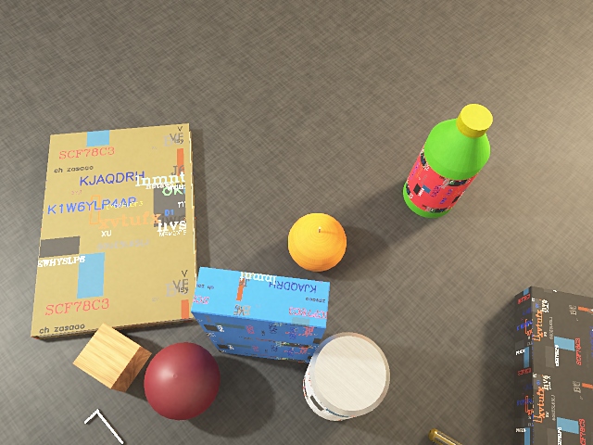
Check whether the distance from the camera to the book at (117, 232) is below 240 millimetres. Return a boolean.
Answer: False
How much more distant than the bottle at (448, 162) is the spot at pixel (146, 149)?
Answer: 110 millimetres.
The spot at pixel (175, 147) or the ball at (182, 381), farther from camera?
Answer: The spot at pixel (175, 147).
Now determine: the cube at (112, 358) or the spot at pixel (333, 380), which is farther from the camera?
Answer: The cube at (112, 358).
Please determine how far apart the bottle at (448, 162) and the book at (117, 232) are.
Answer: 368 millimetres.
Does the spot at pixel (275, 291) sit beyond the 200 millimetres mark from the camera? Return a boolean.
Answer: True
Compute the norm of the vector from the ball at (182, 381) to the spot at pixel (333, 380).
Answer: 140 millimetres.
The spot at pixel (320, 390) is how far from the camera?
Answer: 379 millimetres.
